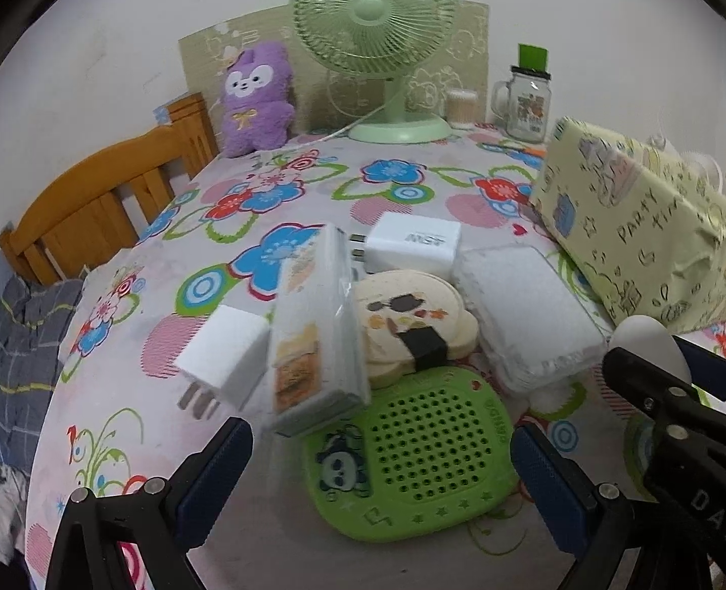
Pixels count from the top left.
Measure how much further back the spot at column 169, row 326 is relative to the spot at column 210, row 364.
About 5.7cm.
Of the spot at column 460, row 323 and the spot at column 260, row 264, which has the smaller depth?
Pretty sure it's the spot at column 460, row 323.
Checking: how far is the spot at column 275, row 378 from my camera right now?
Roughly 12.8cm from the viewpoint.
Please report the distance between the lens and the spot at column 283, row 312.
Maybe 15.5cm.
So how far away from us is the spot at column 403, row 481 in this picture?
10.4cm from the camera.
